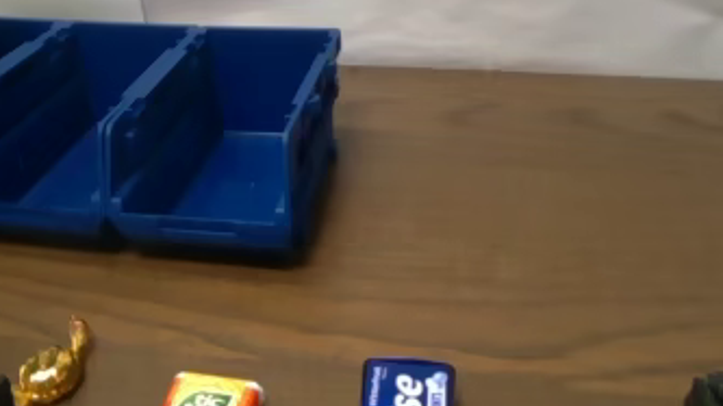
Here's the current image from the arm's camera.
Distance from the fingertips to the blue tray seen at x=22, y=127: 40.6 cm.
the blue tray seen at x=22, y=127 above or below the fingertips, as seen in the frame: Above.
